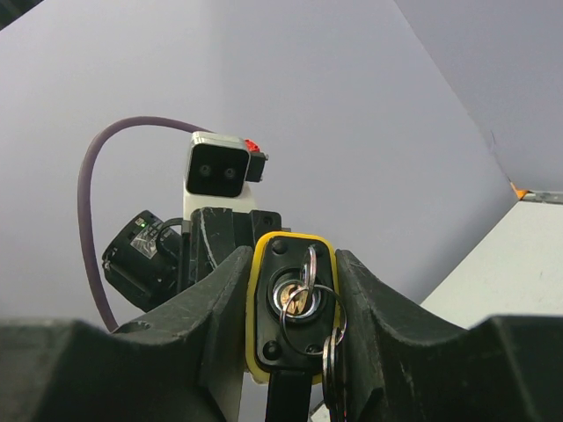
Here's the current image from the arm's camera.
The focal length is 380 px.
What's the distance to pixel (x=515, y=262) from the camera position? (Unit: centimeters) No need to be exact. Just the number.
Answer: 75
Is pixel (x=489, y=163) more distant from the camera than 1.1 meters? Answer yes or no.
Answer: no
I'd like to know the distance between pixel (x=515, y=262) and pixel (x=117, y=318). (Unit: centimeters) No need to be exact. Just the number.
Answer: 77
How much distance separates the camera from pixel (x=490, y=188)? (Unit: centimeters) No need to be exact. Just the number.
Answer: 92
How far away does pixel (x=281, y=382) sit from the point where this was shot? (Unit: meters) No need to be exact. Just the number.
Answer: 0.11
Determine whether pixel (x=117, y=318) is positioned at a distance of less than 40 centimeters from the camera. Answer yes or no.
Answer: no
